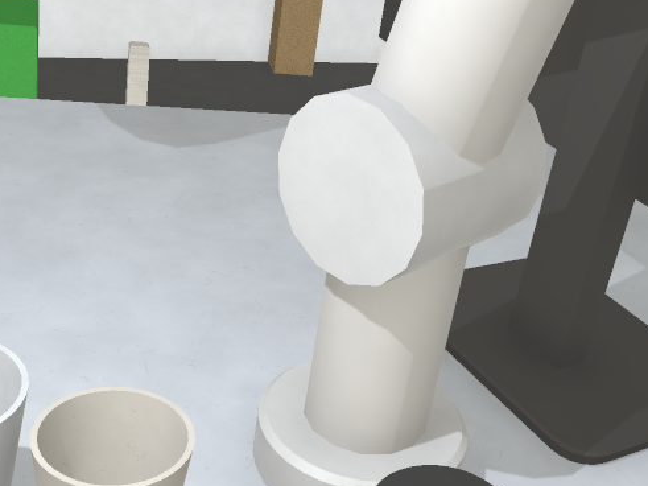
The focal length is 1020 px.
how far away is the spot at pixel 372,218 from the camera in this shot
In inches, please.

~18.5 inches.

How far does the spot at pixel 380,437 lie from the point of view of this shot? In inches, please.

~21.7 inches.

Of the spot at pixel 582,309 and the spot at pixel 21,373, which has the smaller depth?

The spot at pixel 21,373.

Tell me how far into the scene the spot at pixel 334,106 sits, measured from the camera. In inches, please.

~18.5 inches.

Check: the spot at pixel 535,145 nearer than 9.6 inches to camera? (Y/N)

N.

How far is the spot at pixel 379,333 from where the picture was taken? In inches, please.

~20.4 inches.

